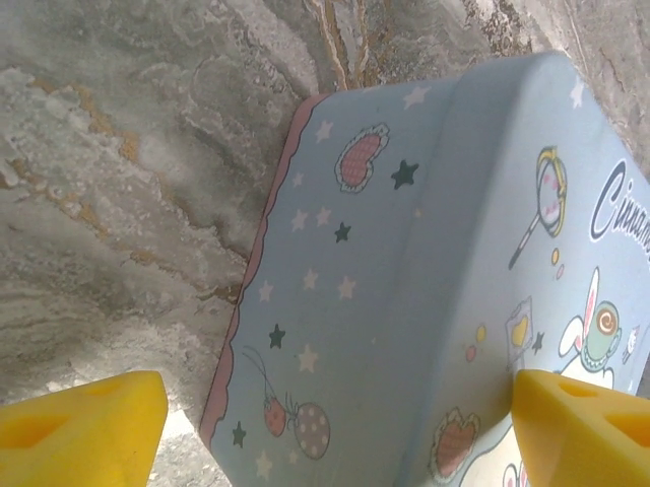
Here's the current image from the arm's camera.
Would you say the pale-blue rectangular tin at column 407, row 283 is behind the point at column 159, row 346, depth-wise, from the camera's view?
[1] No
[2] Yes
[1] No

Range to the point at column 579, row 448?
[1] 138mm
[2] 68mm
[2] 68mm

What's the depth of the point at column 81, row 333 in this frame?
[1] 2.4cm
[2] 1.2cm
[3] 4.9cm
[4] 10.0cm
[4] 10.0cm

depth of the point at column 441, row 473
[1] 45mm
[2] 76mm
[2] 76mm

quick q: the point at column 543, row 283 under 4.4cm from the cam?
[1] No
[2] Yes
[1] No

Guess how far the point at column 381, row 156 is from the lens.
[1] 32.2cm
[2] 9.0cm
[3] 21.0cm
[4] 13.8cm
[2] 9.0cm

